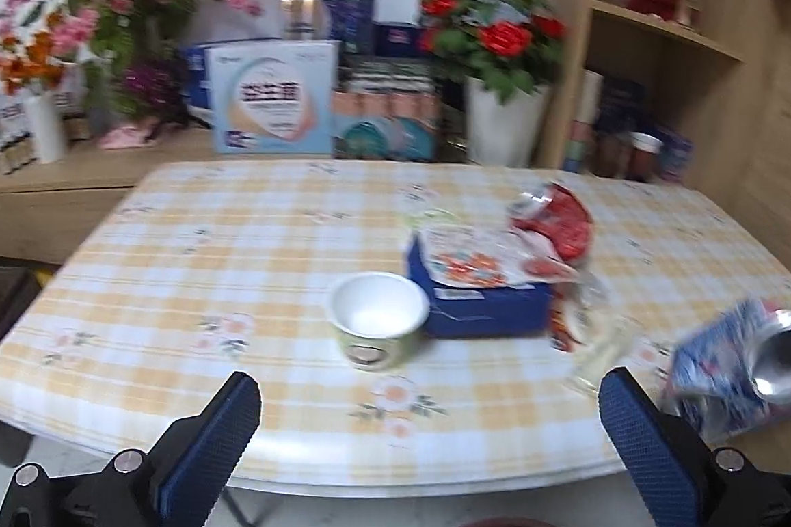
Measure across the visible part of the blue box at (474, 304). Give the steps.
Actual size ≈ 13.1 cm
Opposite edges: (419, 285), (546, 330)
Size in pixels = √((546 − 419)² + (330 − 285)²) = 135 px
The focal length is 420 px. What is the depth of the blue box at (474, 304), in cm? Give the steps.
Distance = focal length × actual size ÷ size in pixels = 420 × 13.1 ÷ 135 = 40.8 cm
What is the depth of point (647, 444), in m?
0.08
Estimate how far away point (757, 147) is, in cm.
77.1
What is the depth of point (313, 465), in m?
0.28
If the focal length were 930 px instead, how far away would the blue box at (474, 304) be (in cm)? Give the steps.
Distance = focal length × actual size ÷ size in pixels = 930 × 13.1 ÷ 135 = 90.2 cm
